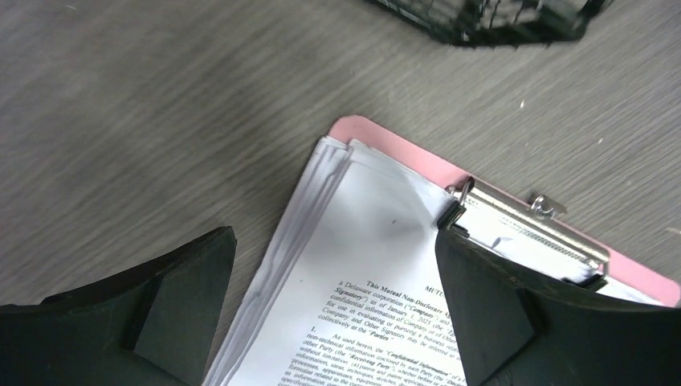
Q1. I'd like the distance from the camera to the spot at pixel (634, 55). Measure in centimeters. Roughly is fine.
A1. 15 cm.

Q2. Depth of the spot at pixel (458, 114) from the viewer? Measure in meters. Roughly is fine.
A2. 0.15 m.

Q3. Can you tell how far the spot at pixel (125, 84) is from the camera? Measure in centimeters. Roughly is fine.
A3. 13 cm.

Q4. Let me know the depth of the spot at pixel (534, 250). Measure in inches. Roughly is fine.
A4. 7 in.

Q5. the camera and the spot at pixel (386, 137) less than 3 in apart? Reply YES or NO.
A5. NO.

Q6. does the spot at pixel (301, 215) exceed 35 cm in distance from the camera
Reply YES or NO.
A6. NO.

